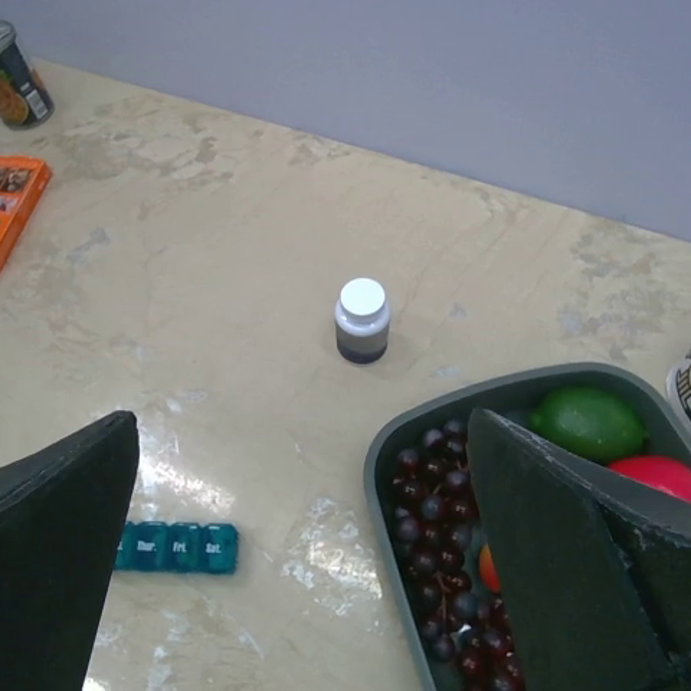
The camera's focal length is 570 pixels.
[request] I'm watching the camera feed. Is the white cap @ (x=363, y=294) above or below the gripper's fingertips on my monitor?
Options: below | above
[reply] above
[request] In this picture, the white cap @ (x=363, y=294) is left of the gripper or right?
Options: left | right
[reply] right
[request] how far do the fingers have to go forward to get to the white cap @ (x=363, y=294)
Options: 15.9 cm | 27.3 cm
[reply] 27.3 cm
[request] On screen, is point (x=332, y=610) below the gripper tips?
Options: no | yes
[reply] yes
